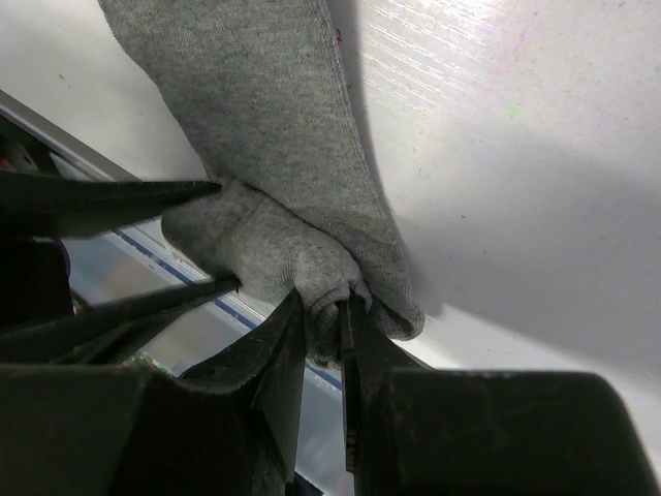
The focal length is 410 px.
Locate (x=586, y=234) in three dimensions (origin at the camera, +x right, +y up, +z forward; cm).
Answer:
(5.9, 0.3, 9.7)

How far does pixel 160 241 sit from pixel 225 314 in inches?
2.71

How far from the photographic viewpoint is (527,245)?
10.9cm

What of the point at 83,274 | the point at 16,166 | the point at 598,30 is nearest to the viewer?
the point at 598,30

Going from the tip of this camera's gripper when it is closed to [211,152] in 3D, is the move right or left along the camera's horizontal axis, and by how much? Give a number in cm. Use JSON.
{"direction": "left", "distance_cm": 4.1}

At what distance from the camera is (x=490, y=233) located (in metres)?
0.113

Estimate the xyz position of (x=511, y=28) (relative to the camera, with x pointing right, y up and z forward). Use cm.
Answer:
(3.3, 4.1, 7.6)

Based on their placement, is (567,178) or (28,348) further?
(28,348)

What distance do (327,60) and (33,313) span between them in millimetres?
146

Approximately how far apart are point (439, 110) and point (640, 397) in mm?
108

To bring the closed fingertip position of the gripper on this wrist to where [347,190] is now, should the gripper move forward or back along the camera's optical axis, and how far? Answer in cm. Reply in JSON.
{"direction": "back", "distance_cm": 2.3}

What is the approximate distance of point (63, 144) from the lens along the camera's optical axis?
0.243 metres

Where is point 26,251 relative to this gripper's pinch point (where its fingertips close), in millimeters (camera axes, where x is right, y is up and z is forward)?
(-117, 16, 8)

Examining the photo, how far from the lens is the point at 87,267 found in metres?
0.444

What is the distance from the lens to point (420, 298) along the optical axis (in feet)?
0.499

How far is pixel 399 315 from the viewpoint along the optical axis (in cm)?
15.3

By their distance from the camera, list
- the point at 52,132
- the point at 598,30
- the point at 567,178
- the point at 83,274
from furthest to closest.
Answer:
the point at 83,274 > the point at 52,132 > the point at 567,178 > the point at 598,30

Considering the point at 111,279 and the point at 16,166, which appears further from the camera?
the point at 111,279

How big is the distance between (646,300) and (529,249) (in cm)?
2.9

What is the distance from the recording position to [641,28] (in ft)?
0.217

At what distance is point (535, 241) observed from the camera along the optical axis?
0.349ft

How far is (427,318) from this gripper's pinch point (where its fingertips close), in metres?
0.042

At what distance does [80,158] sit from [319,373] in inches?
7.71

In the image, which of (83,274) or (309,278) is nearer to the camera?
(309,278)

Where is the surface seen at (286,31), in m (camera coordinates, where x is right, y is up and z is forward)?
(-0.013, 0.052, 0.099)

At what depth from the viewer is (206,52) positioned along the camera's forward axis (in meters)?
0.116

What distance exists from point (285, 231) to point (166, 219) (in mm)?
50
